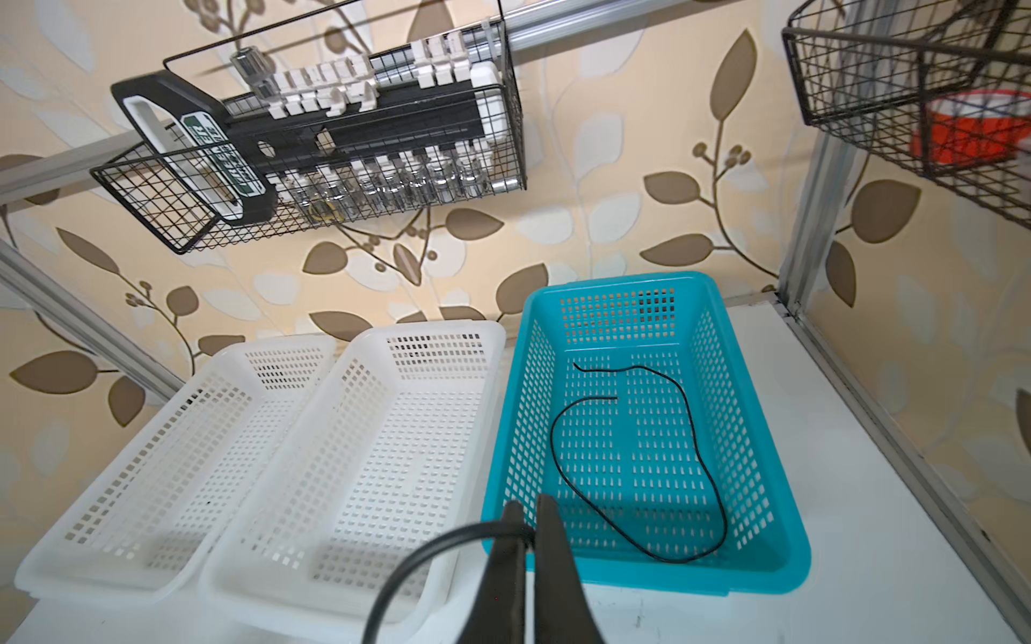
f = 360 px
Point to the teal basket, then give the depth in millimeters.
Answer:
(616, 286), 524 mm
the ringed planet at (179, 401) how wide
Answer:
No ringed planet in this image.
